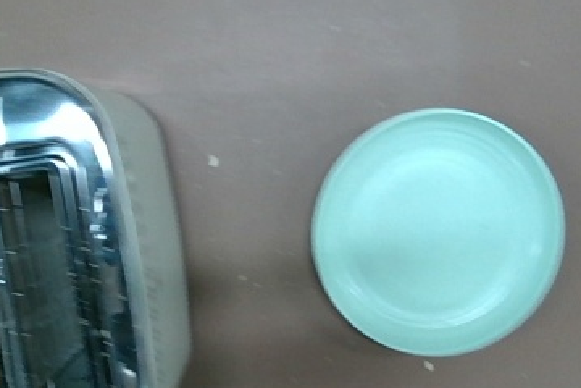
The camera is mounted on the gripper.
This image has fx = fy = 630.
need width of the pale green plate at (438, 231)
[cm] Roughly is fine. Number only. 20
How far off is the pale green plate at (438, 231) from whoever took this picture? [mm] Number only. 519
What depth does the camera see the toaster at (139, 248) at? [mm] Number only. 362
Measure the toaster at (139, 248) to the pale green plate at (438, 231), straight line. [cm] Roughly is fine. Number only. 27
